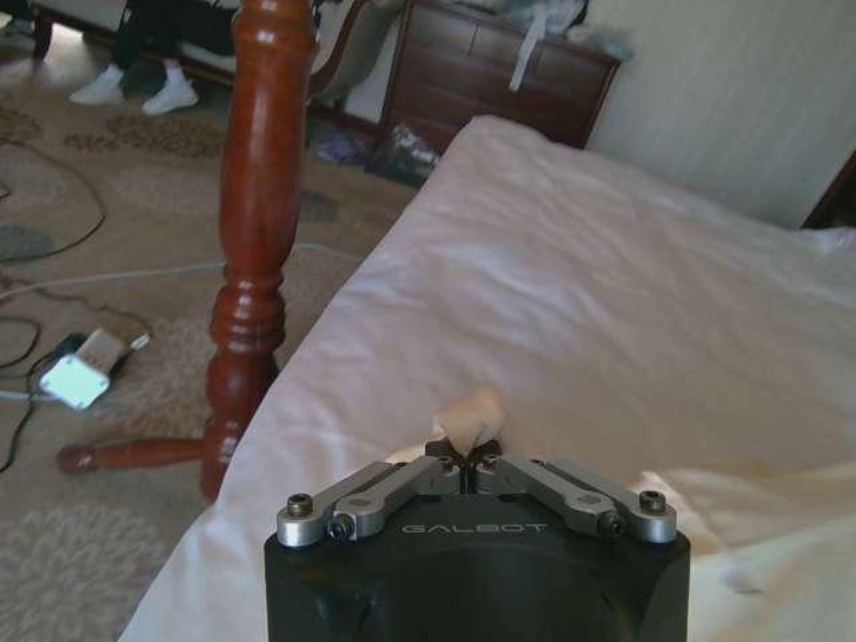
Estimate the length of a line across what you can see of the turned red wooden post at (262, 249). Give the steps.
Actual size ≈ 8.0 cm
Endpoints: (222, 246), (289, 251)
Size in pixels = √((289 - 222)² + (251 - 246)²) = 67 px
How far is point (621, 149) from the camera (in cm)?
330.6
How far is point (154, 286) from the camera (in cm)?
148.8
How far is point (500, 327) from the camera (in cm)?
57.8
